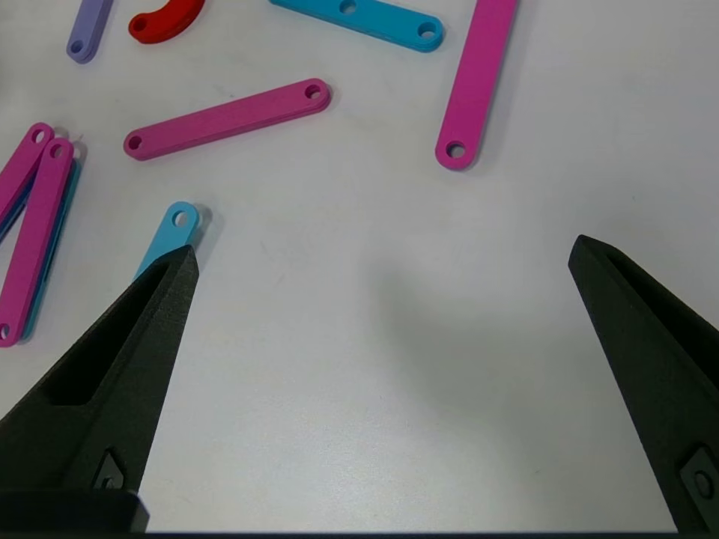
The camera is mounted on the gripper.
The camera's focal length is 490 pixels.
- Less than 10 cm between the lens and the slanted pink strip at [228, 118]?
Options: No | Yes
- No
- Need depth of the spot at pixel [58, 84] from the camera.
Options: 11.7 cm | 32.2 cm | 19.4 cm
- 32.2 cm
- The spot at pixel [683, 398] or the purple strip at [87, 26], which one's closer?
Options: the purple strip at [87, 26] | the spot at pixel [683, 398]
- the spot at pixel [683, 398]
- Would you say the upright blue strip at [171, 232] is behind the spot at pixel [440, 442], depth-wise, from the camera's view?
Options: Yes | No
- Yes
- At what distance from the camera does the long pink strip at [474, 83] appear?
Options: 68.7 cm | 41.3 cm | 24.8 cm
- 24.8 cm
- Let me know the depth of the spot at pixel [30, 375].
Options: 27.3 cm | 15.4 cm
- 27.3 cm
